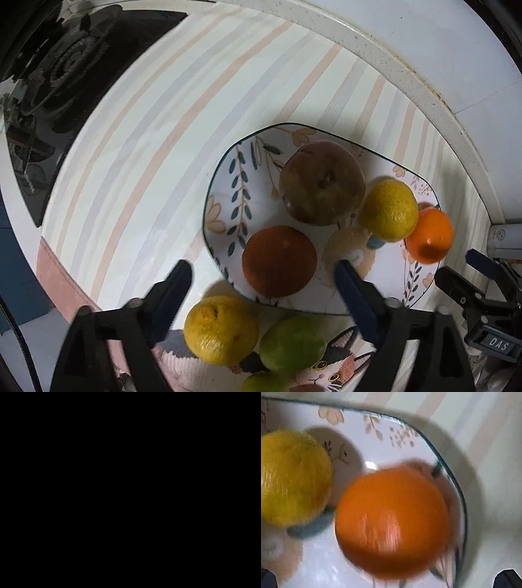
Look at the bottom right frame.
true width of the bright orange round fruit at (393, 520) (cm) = 6.0
